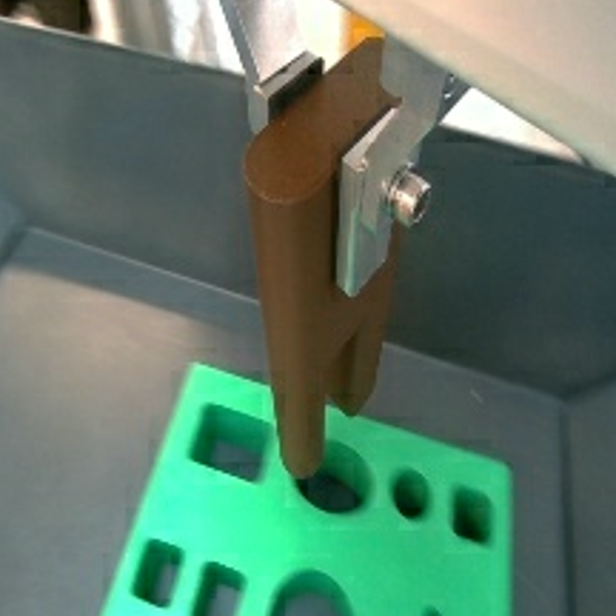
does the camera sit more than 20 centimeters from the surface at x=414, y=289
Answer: yes
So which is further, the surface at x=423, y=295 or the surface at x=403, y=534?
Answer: the surface at x=423, y=295
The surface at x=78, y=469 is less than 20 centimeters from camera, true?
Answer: no
